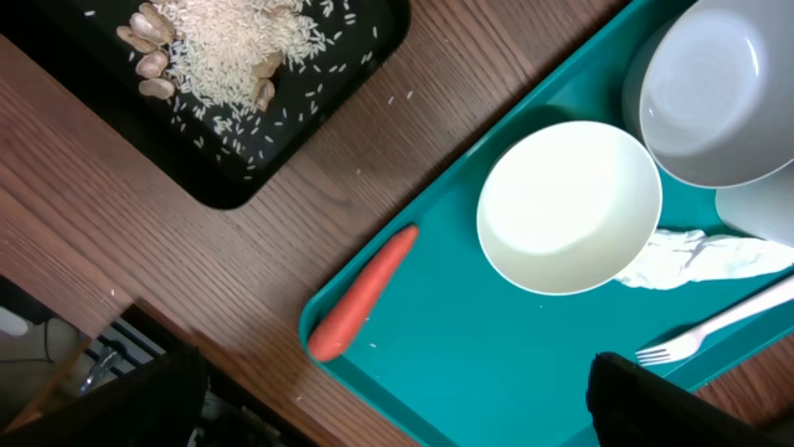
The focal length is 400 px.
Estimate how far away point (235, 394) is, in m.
0.37
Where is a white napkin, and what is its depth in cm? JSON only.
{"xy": [682, 258], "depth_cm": 30.9}
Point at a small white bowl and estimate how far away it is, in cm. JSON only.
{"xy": [568, 206], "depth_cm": 30.1}
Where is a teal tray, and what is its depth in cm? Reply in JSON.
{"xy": [469, 370], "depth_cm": 36.3}
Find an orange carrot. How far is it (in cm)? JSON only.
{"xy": [335, 334], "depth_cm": 31.6}
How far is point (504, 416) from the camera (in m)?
0.38
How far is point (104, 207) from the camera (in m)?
0.31
